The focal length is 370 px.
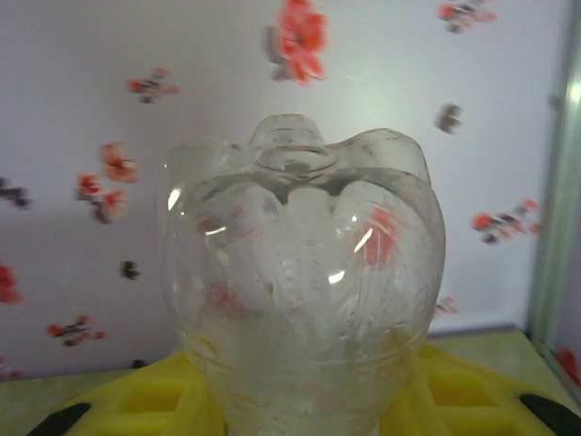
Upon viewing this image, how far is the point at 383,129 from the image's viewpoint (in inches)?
21.56

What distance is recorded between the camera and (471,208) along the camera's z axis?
593 millimetres

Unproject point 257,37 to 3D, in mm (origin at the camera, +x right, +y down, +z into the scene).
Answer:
(-45, -250, 504)

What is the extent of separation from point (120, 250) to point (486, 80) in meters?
0.656

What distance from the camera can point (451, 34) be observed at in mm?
488

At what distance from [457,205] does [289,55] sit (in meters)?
0.356

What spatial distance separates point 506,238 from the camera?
0.612 meters

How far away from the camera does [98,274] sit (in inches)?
26.89

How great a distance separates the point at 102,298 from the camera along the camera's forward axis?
70.6 centimetres

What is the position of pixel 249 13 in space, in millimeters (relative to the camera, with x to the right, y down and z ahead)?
(-56, -278, 492)

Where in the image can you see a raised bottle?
(299,290)

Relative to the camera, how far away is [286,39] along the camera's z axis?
19.79 inches

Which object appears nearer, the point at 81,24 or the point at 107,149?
the point at 81,24

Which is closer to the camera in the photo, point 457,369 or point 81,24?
point 457,369

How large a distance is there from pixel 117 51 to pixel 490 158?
0.579m

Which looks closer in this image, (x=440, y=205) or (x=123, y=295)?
(x=440, y=205)

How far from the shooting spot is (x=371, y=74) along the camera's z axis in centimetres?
51.6

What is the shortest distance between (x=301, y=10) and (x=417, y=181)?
305 mm
